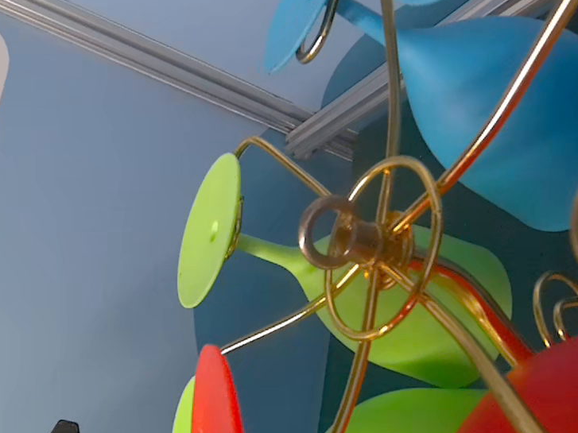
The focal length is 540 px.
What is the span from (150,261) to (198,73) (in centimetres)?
26.2

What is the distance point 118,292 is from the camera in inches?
27.60

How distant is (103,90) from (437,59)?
59.6 cm

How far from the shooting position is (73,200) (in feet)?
2.28

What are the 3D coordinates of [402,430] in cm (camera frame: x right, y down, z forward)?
(5.3, 9.6, 25.5)

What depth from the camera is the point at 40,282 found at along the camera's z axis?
0.66 metres

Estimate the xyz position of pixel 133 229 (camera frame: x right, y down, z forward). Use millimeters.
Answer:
(-217, 18, 729)

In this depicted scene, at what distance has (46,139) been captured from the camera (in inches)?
27.32

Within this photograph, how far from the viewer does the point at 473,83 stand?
0.820 ft

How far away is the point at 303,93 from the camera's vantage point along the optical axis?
80.9 cm

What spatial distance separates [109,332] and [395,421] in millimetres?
517

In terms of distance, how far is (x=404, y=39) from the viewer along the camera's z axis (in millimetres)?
267

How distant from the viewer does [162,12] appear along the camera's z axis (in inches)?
27.31

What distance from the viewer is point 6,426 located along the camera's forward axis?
602mm

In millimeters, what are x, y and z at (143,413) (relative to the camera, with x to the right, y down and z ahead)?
(-196, 248, 685)
